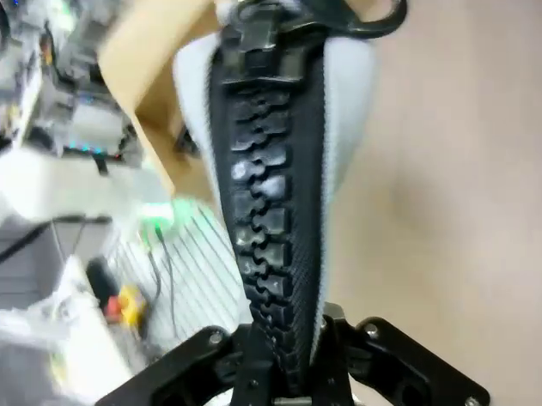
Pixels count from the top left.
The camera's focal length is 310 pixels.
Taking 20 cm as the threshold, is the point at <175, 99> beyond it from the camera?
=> Yep
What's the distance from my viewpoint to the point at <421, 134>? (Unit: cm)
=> About 31.4 cm
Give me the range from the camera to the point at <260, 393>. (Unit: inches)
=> About 3.1 in
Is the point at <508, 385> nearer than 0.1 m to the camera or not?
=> Nope
